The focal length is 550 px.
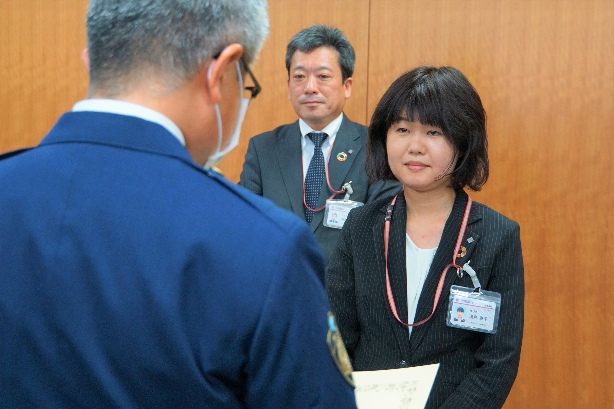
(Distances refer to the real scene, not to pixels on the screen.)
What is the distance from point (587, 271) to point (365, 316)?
221cm

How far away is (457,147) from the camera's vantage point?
1.75 meters

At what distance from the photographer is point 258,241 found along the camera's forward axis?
0.68 m

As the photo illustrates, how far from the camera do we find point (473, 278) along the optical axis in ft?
5.30

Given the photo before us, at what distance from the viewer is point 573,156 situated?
11.1ft

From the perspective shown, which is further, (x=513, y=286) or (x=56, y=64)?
(x=56, y=64)

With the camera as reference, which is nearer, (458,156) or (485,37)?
(458,156)

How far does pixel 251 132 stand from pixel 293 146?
3.33 feet

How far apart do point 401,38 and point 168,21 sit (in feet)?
10.0

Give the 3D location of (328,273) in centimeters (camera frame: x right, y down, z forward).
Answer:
(7, 23, 183)

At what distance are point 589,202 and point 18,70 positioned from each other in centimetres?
397

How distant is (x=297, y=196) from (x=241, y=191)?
2.00 m

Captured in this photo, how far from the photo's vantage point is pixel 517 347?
5.30 feet

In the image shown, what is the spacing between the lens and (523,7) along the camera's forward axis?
3.37m

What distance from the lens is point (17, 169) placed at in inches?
28.7

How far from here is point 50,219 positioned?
0.69 metres

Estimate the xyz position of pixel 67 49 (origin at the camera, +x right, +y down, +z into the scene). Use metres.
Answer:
(-1.70, -1.10, 3.93)

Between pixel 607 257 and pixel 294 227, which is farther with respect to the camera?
pixel 607 257

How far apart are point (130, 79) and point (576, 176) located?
10.6 ft

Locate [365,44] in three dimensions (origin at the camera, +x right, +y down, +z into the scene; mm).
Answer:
(380, -1044, 3613)

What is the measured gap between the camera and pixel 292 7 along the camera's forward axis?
3689 mm

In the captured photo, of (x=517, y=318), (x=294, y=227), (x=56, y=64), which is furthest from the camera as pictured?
(x=56, y=64)

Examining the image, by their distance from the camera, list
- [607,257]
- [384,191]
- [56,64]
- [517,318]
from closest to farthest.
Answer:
[517,318], [384,191], [607,257], [56,64]
